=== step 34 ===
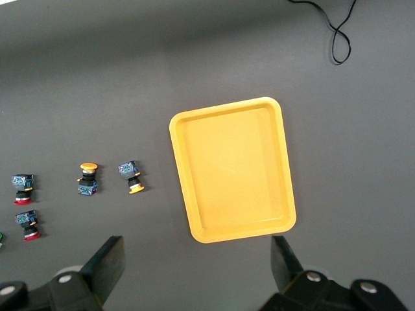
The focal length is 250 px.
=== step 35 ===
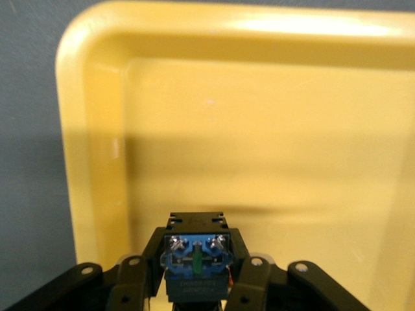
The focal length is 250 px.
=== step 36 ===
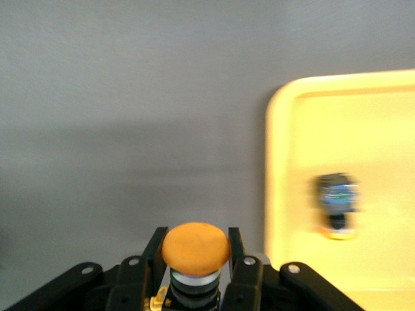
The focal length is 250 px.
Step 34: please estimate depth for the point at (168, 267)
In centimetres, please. about 68.8 centimetres
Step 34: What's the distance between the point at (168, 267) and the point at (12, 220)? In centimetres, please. about 46.1 centimetres
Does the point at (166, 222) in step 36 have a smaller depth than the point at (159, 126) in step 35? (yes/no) no
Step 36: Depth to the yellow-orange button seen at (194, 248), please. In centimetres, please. about 12.6 centimetres
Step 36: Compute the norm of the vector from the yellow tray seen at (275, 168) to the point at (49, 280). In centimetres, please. about 40.2 centimetres
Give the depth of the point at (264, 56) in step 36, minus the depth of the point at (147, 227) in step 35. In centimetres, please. 7.6 centimetres
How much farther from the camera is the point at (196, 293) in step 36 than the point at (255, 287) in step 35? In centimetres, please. 3.6 centimetres
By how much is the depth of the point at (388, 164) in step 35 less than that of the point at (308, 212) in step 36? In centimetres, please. 15.6 centimetres
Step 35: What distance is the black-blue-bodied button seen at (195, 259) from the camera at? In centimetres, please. about 12.8 centimetres
